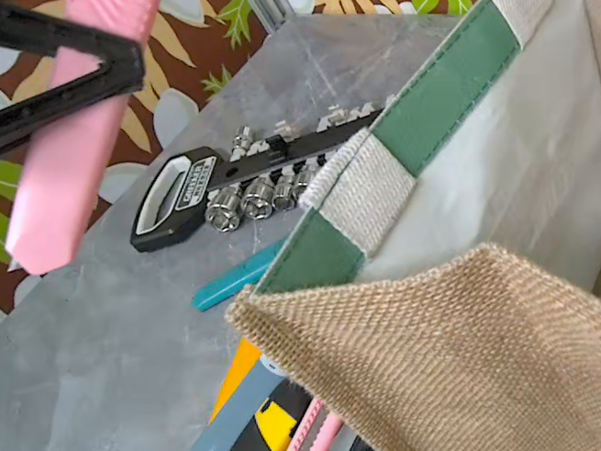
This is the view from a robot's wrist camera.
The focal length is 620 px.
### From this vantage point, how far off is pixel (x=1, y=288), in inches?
Roughly 33.0 in from the viewpoint.

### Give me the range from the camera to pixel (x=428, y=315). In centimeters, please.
Looks like 19.9 cm.

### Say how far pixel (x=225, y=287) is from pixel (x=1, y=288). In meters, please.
That's roughly 0.337 m.

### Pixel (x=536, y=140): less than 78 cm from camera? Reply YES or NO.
YES

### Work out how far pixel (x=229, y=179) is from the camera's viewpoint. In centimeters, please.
I'd say 70.3 cm.

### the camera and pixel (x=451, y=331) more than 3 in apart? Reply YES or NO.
YES

